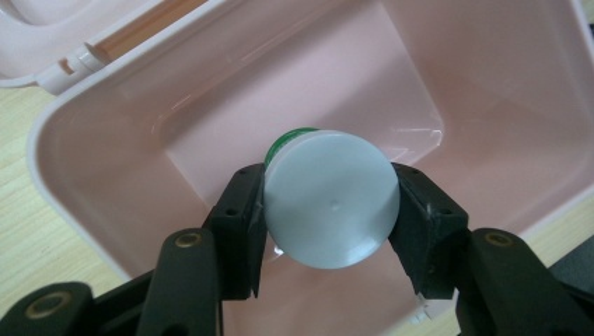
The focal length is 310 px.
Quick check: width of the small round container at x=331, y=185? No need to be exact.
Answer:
39 mm.
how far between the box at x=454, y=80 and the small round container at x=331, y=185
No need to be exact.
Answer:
182 mm.
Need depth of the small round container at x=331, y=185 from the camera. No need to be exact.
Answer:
87 mm.
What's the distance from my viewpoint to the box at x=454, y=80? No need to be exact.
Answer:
219 mm.
